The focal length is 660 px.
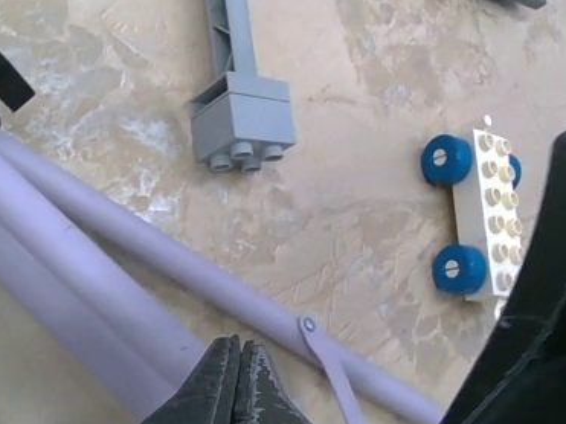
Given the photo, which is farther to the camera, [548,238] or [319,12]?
[319,12]

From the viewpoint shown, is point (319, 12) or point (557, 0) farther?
point (557, 0)

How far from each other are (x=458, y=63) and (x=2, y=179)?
0.326m

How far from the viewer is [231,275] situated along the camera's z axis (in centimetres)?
26.7

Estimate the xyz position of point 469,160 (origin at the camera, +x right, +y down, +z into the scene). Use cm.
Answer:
(10.3, -2.8, 36.7)

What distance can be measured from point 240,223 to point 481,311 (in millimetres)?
168

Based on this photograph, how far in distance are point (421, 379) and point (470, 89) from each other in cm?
19.9

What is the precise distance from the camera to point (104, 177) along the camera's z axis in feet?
0.846

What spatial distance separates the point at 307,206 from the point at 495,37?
235 millimetres

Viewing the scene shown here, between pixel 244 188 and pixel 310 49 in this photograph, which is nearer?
pixel 244 188

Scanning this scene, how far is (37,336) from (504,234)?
9.97 inches

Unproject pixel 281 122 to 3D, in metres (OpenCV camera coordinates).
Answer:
(-0.001, -0.037, 0.279)

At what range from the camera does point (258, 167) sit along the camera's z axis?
29.2 centimetres

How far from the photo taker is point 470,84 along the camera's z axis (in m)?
0.434

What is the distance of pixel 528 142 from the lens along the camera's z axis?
1.516 ft

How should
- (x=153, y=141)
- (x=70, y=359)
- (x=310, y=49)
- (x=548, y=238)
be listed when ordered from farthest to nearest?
(x=310, y=49)
(x=153, y=141)
(x=70, y=359)
(x=548, y=238)

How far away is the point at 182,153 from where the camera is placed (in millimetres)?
283

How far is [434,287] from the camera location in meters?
0.360

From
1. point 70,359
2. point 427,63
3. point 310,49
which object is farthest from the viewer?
point 427,63

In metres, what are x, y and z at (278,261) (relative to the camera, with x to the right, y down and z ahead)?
(-0.002, 0.023, 0.300)

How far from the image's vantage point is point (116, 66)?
27.5 centimetres

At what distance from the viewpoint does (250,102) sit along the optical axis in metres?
0.272

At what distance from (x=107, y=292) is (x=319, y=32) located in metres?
0.220
